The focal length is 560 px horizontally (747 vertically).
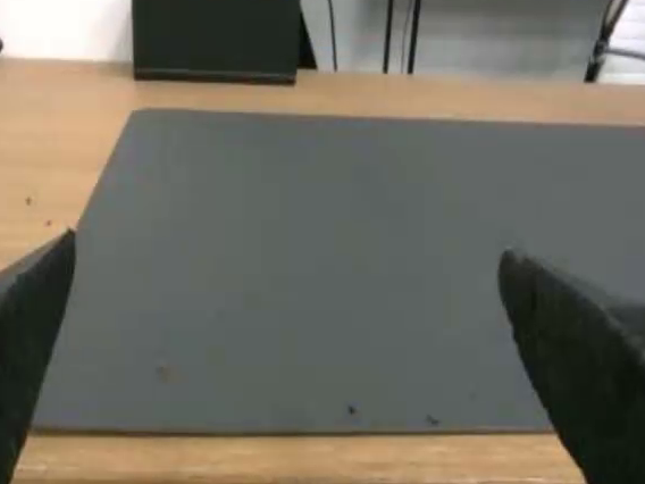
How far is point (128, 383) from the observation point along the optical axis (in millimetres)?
193

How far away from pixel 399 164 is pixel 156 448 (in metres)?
0.29

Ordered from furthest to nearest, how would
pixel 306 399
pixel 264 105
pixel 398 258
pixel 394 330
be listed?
pixel 264 105 → pixel 398 258 → pixel 394 330 → pixel 306 399

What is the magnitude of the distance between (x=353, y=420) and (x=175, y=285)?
0.10m

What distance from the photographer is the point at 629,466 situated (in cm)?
9.3

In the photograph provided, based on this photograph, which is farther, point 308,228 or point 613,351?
point 308,228

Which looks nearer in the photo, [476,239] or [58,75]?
[476,239]

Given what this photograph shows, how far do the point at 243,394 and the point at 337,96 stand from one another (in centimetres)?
47.5

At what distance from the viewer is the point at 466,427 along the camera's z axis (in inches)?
7.76

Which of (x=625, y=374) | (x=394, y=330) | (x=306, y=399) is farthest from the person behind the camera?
(x=394, y=330)

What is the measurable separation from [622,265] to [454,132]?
0.23m

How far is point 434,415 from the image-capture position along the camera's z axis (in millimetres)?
200

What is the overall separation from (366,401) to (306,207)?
0.15 m

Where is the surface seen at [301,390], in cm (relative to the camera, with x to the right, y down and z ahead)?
(-0.8, 4.1, 20.3)

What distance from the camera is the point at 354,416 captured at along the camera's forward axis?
19.5cm

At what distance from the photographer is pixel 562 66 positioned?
3.30 metres

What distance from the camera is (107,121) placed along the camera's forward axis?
479 mm

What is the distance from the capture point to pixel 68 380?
0.19 m

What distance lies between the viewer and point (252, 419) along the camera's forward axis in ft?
0.61

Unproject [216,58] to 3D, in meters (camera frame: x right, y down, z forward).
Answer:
(-0.129, -0.166, 0.657)

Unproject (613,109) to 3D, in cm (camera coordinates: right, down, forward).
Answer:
(33.1, -11.4, 69.1)

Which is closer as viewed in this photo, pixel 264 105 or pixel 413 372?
pixel 413 372

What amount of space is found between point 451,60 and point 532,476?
314.7 centimetres
